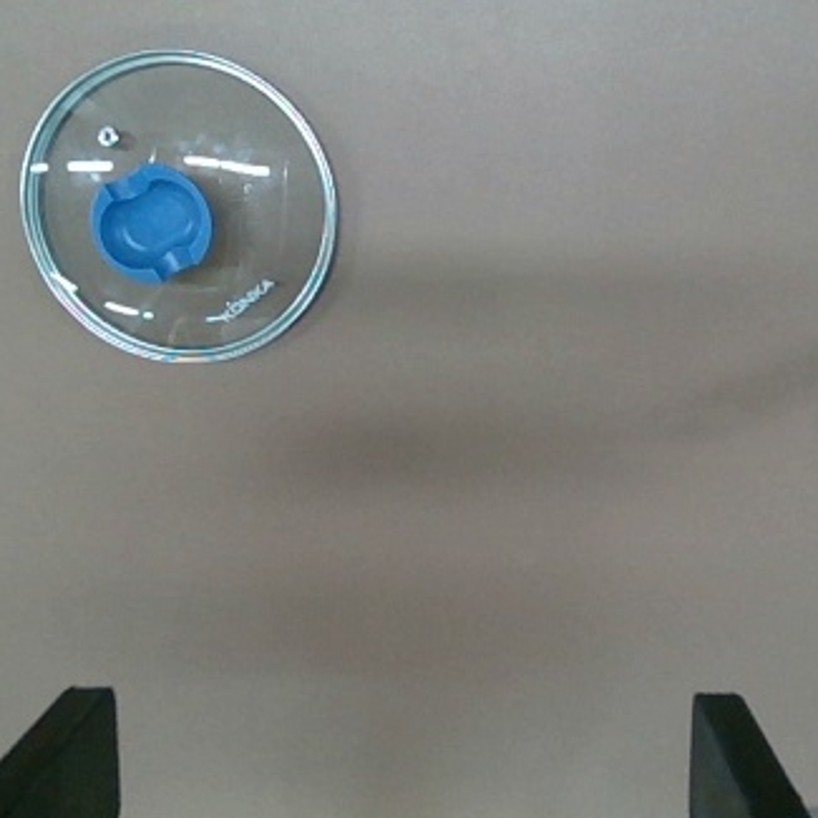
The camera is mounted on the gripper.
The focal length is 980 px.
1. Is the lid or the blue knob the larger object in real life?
lid
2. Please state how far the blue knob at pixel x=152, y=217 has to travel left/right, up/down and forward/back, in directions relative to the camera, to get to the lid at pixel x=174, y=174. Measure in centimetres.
right: 1.3, up: 2.1, back: 0.6
